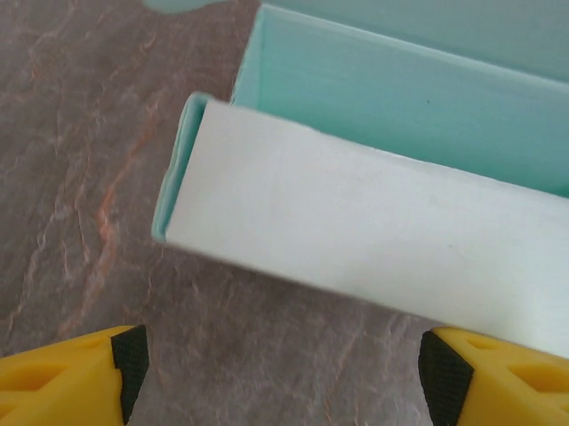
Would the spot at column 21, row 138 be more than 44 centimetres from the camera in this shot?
No
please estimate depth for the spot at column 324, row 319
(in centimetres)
Its depth is about 18.4 centimetres.
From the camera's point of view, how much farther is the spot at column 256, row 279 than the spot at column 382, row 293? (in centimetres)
The spot at column 256, row 279 is 10.3 centimetres farther back.
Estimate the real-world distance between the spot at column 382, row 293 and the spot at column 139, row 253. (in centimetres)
approx 14.9 centimetres
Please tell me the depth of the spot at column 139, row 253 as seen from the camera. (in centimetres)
It's 19.4 centimetres away.
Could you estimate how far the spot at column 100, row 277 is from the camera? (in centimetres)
19.0 centimetres from the camera.
